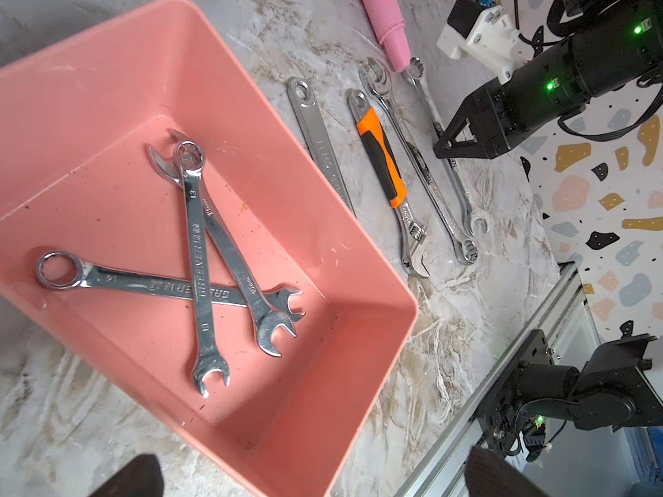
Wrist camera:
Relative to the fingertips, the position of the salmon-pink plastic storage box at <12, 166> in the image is higher.
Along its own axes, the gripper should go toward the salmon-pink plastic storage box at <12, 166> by 151 mm left and 67 mm up.
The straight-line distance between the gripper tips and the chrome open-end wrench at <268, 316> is 155 mm.
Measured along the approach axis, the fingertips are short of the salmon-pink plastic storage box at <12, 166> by 105 mm.
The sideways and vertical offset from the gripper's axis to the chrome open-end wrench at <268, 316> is 36 mm left and 40 mm down.
